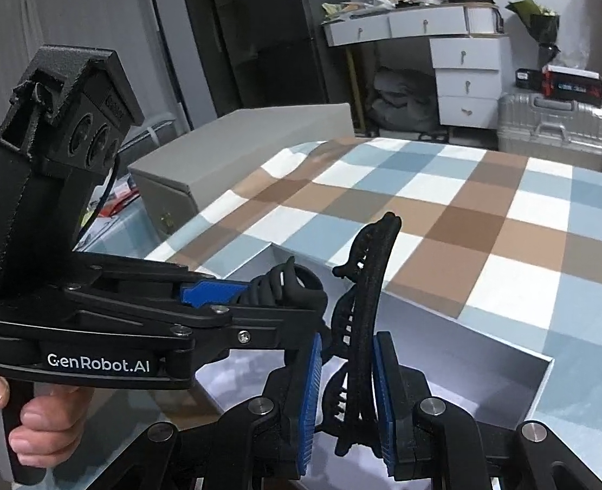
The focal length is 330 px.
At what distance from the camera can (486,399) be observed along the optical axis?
0.466 ft

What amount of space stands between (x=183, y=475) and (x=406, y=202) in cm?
33.1

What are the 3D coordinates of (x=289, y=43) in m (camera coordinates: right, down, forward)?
(-0.112, -1.241, 1.799)

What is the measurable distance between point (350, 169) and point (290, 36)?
1767mm

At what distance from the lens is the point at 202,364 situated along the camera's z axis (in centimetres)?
10.5

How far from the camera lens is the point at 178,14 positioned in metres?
2.31

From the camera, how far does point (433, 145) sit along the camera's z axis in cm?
46.1

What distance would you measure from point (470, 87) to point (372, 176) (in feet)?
4.32

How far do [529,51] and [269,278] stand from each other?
76.30 inches

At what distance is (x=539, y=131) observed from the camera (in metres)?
0.99

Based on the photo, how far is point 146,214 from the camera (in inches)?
34.13

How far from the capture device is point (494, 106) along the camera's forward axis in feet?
4.20

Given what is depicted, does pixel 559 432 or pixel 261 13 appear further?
pixel 261 13

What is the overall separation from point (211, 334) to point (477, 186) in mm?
339

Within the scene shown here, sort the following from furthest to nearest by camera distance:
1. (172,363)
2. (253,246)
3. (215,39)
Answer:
(215,39) → (253,246) → (172,363)

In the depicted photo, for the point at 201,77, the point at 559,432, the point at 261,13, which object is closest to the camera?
the point at 559,432

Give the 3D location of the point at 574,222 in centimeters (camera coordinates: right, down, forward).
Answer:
(26.2, -2.5, 24.4)

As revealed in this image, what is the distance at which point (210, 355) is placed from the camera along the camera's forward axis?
109 mm

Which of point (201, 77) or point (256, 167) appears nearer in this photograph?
point (256, 167)

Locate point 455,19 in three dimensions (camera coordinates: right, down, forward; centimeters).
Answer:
(65.0, -103.2, 113.4)

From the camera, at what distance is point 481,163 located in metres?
0.38

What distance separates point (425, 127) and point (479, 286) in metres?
1.67

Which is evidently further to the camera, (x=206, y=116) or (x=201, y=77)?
(x=206, y=116)
